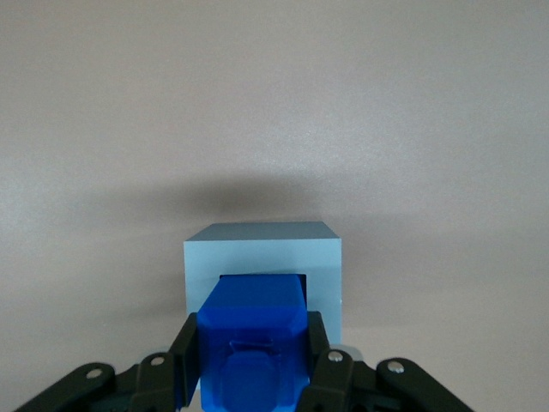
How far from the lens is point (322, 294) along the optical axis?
7.72 inches

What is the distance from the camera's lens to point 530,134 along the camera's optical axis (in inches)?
10.44

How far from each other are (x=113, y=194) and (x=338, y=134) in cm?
18.9

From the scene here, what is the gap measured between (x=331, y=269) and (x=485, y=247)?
0.160 metres

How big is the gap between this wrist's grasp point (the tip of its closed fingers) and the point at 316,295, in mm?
52

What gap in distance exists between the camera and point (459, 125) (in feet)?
0.868

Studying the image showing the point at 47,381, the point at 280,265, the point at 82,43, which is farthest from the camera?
the point at 47,381

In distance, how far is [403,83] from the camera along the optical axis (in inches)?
10.32

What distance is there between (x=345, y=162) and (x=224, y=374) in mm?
189

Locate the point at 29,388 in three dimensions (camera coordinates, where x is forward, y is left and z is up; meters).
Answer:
(0.282, 0.213, -0.156)

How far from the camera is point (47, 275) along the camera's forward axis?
27.4 centimetres

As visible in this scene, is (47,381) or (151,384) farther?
(47,381)

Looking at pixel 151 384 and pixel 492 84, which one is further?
pixel 492 84

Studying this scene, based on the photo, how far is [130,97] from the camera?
26.3 cm

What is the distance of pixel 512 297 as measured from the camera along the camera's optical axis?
10.84 inches

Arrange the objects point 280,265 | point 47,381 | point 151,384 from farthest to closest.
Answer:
point 47,381
point 280,265
point 151,384

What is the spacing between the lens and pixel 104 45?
0.260 meters

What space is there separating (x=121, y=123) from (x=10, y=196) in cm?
11.1

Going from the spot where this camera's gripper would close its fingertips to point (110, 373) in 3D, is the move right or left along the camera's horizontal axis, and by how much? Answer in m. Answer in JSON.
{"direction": "left", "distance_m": 0.043}

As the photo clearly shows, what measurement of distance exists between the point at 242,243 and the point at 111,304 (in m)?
0.157

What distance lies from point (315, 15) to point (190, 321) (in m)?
0.242

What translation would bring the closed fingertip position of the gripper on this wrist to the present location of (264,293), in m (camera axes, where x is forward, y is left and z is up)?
(0.002, -0.003, 0.012)

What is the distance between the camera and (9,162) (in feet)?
0.877

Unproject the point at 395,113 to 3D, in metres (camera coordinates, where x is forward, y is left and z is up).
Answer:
(0.264, -0.094, 0.074)

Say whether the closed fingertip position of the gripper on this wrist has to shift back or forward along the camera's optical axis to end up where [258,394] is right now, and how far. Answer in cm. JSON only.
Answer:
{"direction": "back", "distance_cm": 3.1}

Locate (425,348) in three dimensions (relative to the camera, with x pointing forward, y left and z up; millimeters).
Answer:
(279, -125, -121)
